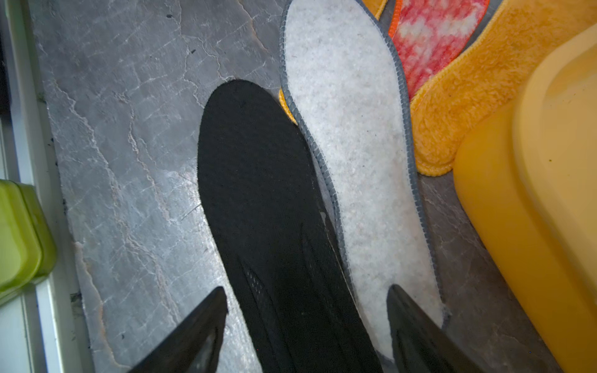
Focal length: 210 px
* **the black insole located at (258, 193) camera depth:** 15 centimetres
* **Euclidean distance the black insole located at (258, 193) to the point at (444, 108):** 15 centimetres
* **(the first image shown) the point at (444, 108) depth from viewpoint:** 16 centimetres
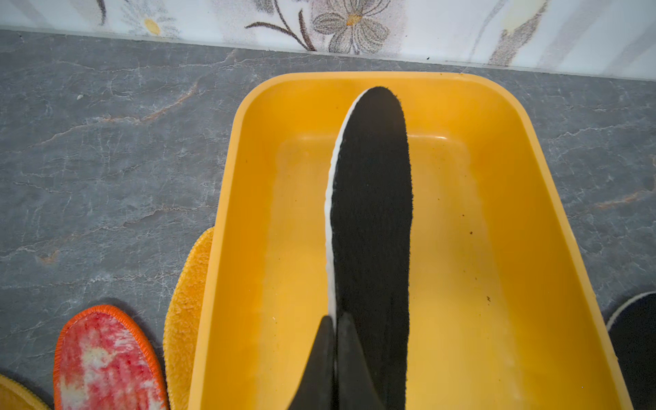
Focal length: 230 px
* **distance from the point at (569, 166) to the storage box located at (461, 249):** 17 centimetres
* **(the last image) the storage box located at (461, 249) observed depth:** 22 centimetres
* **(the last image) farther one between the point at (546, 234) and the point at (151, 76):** the point at (151, 76)
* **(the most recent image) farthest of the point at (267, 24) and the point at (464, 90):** the point at (267, 24)
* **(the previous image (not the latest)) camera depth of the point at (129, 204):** 16 centimetres
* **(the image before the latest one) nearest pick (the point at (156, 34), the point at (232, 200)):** the point at (232, 200)
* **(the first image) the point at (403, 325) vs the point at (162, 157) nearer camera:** the point at (403, 325)
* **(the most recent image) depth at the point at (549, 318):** 18 centimetres
